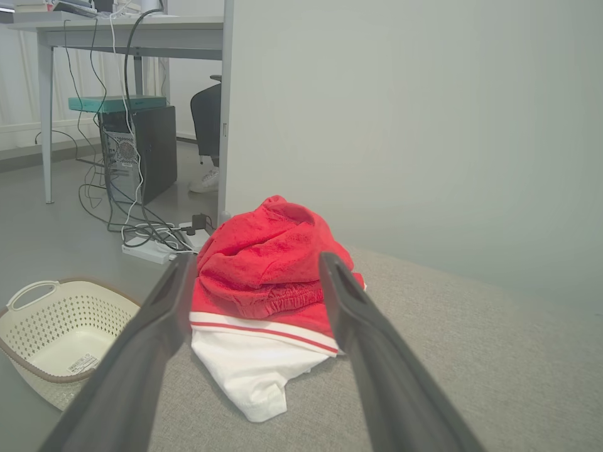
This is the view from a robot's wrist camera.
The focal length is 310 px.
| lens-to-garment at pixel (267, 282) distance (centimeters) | 27.5 |
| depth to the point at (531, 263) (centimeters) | 73.0 |
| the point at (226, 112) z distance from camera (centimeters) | 85.0 |
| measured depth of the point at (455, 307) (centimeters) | 41.4 |
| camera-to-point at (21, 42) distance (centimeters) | 173.0 |
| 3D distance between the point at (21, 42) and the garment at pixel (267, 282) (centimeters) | 258.0 |
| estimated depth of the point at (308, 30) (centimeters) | 72.1 |
